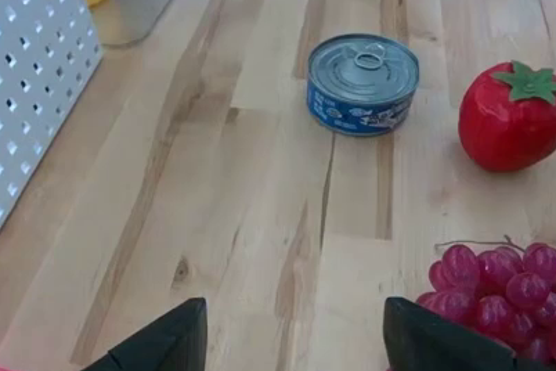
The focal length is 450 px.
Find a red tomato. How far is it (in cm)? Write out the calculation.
Location: (512, 115)
Endpoints: (512, 170), (516, 62)
Size in the image = √((516 - 512)² + (170 - 62)²) = 108 px
Real size ≈ 6.9 cm
Depth = focal length · real size / size in the image = 450 · 6.9 / 108 = 28.8 cm
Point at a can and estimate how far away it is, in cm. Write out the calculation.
Location: (361, 64)
Endpoints: (309, 82), (415, 87)
Size in the image = √((415 - 309)² + (87 - 82)²) = 106 px
Real size ≈ 7.6 cm
Depth = focal length · real size / size in the image = 450 · 7.6 / 106 = 32.3 cm
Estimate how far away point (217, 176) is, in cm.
32.3
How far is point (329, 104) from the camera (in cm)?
31.7
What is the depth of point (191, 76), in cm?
38.9
